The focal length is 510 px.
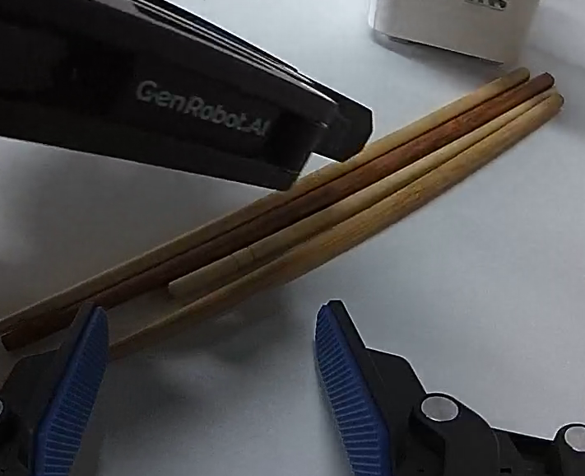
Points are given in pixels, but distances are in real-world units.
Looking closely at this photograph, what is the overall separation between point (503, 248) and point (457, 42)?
103mm

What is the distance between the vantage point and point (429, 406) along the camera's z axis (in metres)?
0.086

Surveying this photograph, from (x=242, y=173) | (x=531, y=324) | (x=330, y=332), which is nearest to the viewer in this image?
(x=242, y=173)

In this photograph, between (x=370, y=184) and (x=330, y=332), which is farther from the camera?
(x=370, y=184)

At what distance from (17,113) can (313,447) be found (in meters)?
0.102

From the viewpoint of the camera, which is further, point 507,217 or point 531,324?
point 507,217

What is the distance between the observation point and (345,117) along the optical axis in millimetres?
133

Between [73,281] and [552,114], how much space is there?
0.675 feet

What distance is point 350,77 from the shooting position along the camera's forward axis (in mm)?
206

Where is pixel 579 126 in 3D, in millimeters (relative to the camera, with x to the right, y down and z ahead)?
(136, -47, 204)

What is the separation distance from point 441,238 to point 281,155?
85 mm

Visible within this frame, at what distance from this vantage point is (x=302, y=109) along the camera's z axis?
0.090m

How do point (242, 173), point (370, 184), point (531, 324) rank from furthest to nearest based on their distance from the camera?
1. point (370, 184)
2. point (531, 324)
3. point (242, 173)

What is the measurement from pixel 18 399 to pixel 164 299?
61 mm

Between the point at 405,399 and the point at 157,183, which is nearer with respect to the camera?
the point at 405,399

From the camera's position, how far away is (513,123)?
0.625 feet

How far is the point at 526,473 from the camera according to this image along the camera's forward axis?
75 mm

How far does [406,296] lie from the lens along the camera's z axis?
14.7cm

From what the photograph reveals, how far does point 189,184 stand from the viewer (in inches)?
6.49

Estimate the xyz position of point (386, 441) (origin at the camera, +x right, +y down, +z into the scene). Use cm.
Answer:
(1.7, 3.5, 8.1)

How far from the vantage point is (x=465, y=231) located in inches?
6.41

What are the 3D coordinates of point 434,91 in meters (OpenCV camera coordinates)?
(0.063, -0.061, 0.205)

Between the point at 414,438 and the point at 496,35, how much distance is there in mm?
185
